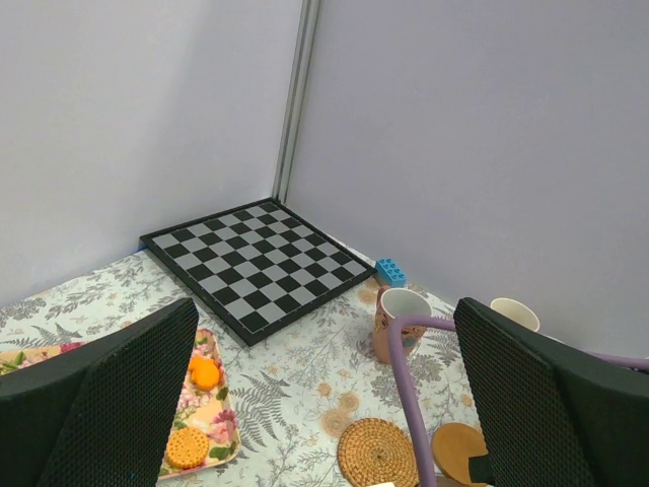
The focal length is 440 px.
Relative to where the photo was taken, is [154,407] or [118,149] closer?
[154,407]

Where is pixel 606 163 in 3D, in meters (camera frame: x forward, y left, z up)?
(0.670, -0.443, 0.125)

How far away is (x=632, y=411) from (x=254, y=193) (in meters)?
0.98

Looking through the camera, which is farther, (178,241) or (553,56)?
(178,241)

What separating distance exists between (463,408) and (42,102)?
710 millimetres

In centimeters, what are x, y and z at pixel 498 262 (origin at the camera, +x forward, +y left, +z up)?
(83.0, -33.5, -3.6)

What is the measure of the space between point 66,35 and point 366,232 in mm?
648

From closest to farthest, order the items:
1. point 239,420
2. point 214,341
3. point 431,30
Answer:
point 239,420, point 214,341, point 431,30

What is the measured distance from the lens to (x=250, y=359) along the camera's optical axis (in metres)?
0.64

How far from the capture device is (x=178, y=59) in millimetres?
681

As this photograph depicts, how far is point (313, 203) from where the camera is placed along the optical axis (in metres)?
1.04

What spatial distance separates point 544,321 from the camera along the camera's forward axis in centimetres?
82.1

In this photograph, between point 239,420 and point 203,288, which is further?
point 203,288

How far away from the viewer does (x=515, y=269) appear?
0.81 meters

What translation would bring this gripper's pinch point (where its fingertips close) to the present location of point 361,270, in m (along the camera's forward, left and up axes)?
(0.695, -0.071, -0.032)

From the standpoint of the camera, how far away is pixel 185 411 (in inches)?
21.52

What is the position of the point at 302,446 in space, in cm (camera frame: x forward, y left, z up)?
(54.4, 2.7, -25.6)

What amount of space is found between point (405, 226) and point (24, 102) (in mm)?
674

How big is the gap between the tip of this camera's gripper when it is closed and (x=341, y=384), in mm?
521

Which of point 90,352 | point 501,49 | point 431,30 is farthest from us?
point 431,30

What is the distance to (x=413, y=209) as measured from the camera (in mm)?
896

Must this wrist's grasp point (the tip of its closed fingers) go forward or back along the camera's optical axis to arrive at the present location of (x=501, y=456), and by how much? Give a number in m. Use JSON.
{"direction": "back", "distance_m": 0.040}

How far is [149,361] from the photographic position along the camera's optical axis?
11.0cm

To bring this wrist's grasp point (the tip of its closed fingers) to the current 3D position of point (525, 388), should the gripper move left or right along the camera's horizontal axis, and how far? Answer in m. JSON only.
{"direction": "right", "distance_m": 0.044}

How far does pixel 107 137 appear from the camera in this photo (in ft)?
2.12

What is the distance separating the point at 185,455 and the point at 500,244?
63.4 centimetres

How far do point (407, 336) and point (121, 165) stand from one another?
51.2 centimetres
